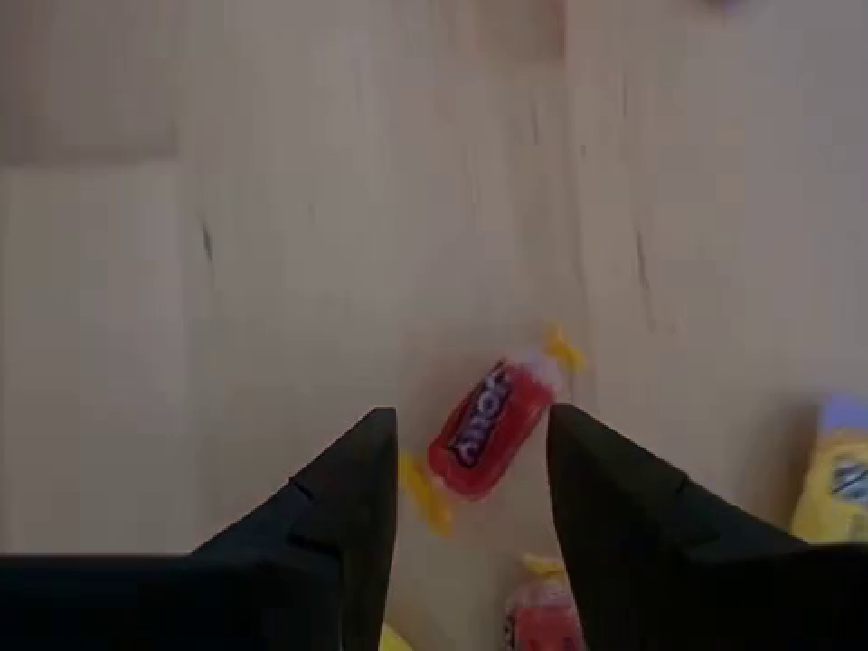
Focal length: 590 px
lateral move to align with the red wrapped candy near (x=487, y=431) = Right: 7 millimeters.
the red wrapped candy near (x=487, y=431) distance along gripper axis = 14 millimeters.
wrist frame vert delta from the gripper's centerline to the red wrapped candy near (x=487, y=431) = Down: 9 millimeters.
